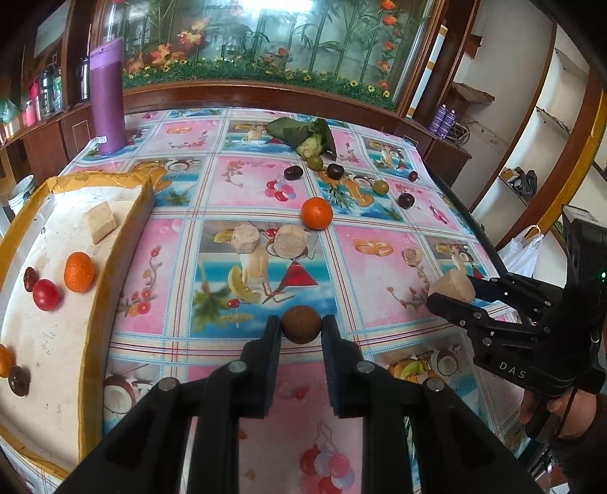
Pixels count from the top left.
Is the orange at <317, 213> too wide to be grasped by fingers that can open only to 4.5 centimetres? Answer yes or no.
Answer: no
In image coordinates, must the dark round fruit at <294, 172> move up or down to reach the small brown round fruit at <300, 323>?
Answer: down
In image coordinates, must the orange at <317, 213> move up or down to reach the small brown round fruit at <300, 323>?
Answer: down
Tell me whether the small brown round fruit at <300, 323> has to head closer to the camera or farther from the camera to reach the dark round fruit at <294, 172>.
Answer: farther
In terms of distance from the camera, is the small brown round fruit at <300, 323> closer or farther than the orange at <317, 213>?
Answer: closer
